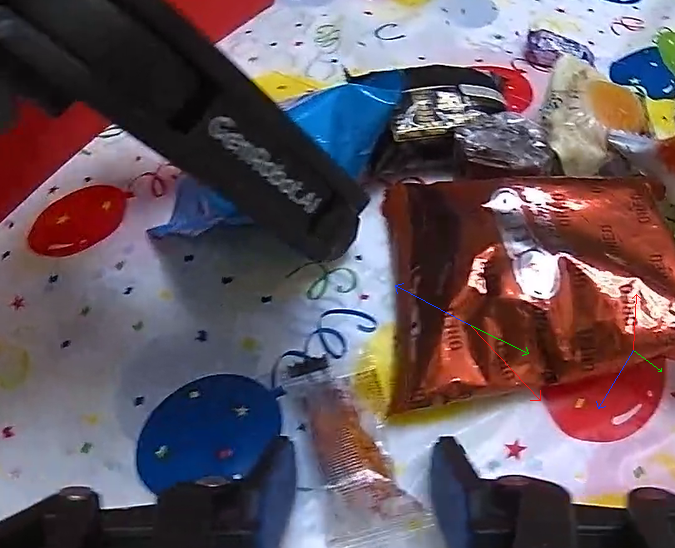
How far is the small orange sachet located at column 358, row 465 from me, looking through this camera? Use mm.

166mm

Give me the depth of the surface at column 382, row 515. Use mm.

156mm

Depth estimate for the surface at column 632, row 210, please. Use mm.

178mm

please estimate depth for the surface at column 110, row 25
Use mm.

83mm

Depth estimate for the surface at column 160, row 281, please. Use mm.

210mm

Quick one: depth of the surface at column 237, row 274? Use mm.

210mm

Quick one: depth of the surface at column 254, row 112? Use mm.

105mm

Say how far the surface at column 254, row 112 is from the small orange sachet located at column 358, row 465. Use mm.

103mm

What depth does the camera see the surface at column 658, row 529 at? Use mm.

71mm

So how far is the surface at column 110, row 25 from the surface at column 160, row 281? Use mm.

135mm

